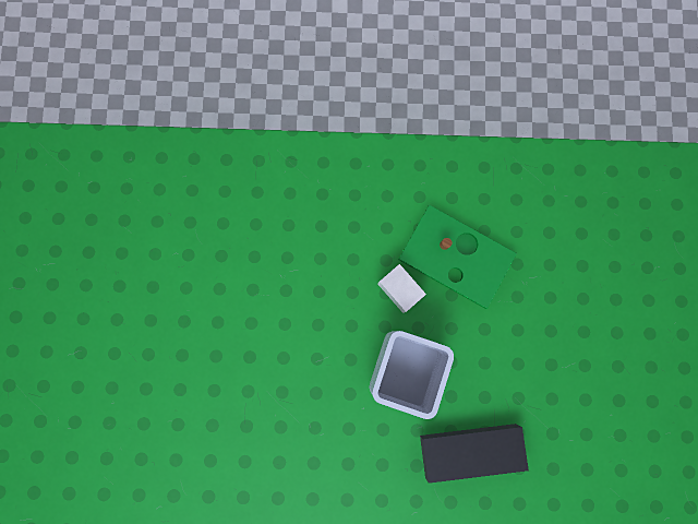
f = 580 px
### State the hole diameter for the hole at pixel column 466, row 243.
3 cm

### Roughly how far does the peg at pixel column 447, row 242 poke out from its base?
2 cm

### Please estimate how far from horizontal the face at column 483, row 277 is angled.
0 degrees

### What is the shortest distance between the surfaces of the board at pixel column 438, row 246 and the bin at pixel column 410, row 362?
8 cm

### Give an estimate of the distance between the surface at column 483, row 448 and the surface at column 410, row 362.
14 cm

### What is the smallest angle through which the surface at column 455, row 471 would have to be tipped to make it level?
0 degrees

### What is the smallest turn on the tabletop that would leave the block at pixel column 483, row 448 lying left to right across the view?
7 degrees

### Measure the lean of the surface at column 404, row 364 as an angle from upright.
90 degrees

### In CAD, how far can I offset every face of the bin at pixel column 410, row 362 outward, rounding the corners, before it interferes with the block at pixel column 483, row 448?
3 cm

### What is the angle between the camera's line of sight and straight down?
7 degrees

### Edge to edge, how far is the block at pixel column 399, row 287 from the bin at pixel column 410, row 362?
3 cm

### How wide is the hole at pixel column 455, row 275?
2 cm

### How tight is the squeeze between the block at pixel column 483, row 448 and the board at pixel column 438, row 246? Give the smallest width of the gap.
16 cm

